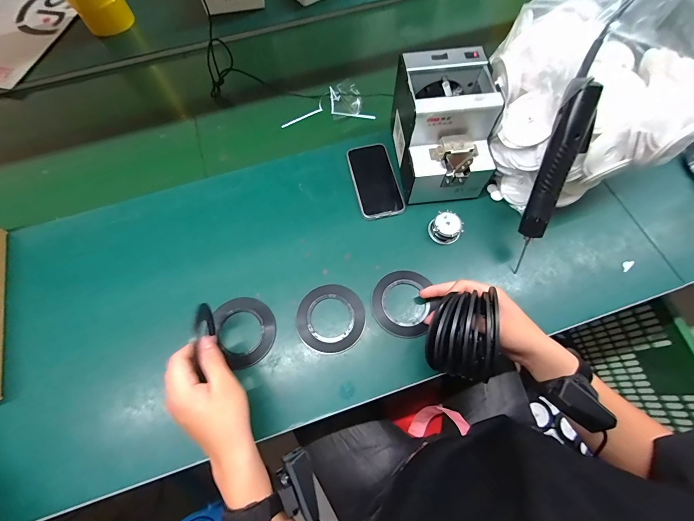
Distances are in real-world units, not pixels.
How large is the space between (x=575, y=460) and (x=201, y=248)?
21.34 inches

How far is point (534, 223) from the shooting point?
43.3cm

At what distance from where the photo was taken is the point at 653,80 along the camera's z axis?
443mm

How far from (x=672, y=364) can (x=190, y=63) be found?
1541 millimetres

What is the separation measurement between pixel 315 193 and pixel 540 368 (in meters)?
0.420

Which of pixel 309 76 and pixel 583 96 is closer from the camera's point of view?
pixel 583 96

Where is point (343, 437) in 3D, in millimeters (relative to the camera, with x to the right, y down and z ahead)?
(-7, 299, 523)

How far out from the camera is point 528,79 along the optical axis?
405mm

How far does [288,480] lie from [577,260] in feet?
1.691

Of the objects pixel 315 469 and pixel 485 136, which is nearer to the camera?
pixel 485 136

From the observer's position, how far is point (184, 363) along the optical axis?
34.5cm

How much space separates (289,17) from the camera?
0.778 m

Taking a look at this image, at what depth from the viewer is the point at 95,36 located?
0.761 m

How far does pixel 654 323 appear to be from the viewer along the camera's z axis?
2.742 feet

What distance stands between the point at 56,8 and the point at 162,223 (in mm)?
749

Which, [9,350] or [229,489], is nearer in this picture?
[229,489]

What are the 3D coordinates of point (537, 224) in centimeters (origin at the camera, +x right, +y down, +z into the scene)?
(26.6, -5.0, 43.3)

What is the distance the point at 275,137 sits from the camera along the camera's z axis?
638mm

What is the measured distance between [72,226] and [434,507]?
0.661 metres

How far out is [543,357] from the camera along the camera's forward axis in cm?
37.2

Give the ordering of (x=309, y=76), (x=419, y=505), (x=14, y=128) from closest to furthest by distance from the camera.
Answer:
(x=419, y=505) → (x=14, y=128) → (x=309, y=76)

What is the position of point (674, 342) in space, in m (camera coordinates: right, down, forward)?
(0.844, 0.210, 0.798)

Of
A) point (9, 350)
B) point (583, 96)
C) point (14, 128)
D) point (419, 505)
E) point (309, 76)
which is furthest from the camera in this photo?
point (309, 76)
